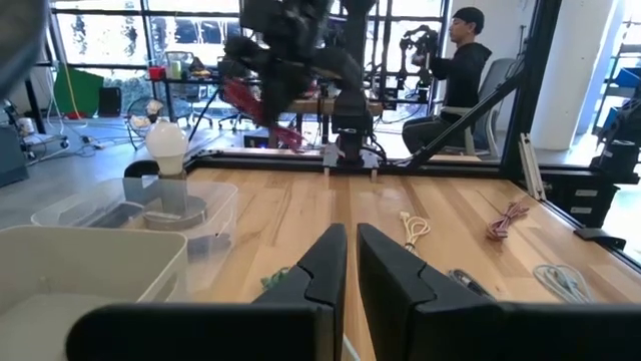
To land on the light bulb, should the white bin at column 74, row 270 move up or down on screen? up
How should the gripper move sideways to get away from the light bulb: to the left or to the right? right
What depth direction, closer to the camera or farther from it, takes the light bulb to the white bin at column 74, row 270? closer
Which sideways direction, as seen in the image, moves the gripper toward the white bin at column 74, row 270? left
